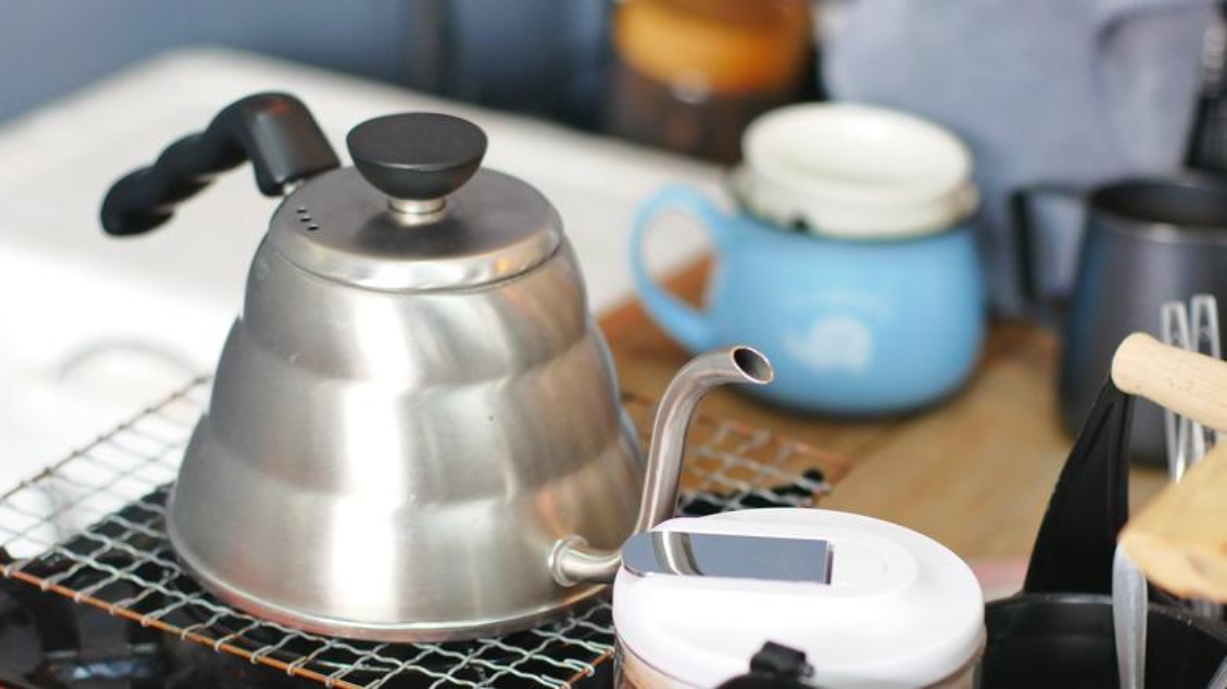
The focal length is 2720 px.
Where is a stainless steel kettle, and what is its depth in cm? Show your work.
Pixel: (405, 387)
Edge pixels: (239, 104), (541, 618)
Apparent size = √((541 - 239)² + (618 - 104)²) = 596 px
True size ≈ 17.9 cm
Distance from the camera = focal length · true size / apparent size = 2720 · 17.9 / 596 = 81.7 cm
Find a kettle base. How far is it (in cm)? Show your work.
Pixel: (365, 626)
Edge pixels: (180, 563), (604, 589)
Apparent size = √((604 - 180)² + (589 - 563)²) = 425 px
True size ≈ 12.9 cm
Distance from the camera = focal length · true size / apparent size = 2720 · 12.9 / 425 = 82.6 cm
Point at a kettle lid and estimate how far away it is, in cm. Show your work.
Pixel: (417, 211)
Edge pixels: (272, 217), (556, 211)
Apparent size = √((556 - 272)² + (217 - 211)²) = 284 px
True size ≈ 8.5 cm
Distance from the camera = focal length · true size / apparent size = 2720 · 8.5 / 284 = 81.4 cm
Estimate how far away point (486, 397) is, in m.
0.817
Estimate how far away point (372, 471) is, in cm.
81.1
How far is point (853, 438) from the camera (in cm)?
107.4
